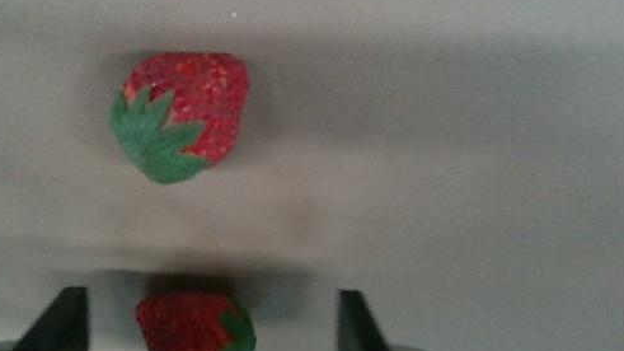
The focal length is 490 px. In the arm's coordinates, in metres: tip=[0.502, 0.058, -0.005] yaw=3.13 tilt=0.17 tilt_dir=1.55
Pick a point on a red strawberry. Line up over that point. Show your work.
Red strawberry: pixel (200, 335)
Going straight down, the gripper lands at: (217, 305)
Gap right in the image ≈ -0.004 m
Gap up in the image ≈ 0.002 m
Image right, in the arm's axes = (cos(yaw), sin(yaw)) = (cos(3.13), sin(3.13)) = (-1.000, 0.012)
Image up, in the arm's axes = (-sin(yaw), cos(yaw)) = (-0.012, -1.000)
Move = gap right × image right + gap up × image up = -0.004 × (-1.000, 0.012) + 0.002 × (-0.012, -1.000) = (0.004, -0.002) m
Target = tip + move = (0.502, 0.058) + (0.004, -0.002) = (0.506, 0.056) m
Distance to move = √(0.004² + (-0.002)²) = 0.004 m
Lined up before moving (within 0.02 m)? 0.004 < 0.02, so yes
